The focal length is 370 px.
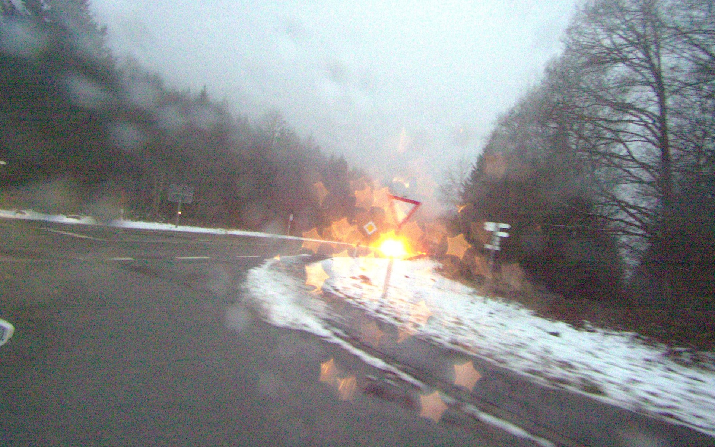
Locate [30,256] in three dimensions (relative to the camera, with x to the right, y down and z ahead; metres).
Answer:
(-7.51, 0.49, 8.40)

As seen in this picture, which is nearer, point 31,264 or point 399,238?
point 31,264

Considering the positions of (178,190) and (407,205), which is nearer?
(407,205)

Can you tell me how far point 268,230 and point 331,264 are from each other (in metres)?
36.1

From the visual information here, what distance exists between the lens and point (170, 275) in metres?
8.50

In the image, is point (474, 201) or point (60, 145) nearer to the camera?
point (474, 201)

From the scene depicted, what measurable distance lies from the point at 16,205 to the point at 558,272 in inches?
1380

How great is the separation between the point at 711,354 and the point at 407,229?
7.28 metres

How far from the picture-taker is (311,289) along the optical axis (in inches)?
341

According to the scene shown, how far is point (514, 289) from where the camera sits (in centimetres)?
1609

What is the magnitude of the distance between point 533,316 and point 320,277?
706cm

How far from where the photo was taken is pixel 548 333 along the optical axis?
8962 mm

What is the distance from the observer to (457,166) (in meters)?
25.5

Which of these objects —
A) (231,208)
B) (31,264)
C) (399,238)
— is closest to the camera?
(31,264)

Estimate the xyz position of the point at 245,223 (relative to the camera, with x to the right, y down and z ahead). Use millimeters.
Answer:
(-15882, -1379, 51211)

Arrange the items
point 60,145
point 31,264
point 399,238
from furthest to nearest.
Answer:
point 60,145 > point 399,238 > point 31,264

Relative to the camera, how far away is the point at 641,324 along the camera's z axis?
9.66 m

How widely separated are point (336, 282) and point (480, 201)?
18.2m

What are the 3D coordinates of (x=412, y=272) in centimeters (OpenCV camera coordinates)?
(316, 223, 2165)

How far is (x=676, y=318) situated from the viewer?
421 inches

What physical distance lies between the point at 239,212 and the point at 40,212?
2869 cm

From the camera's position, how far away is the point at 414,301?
31.3 feet

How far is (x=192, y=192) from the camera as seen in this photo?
28.2 m
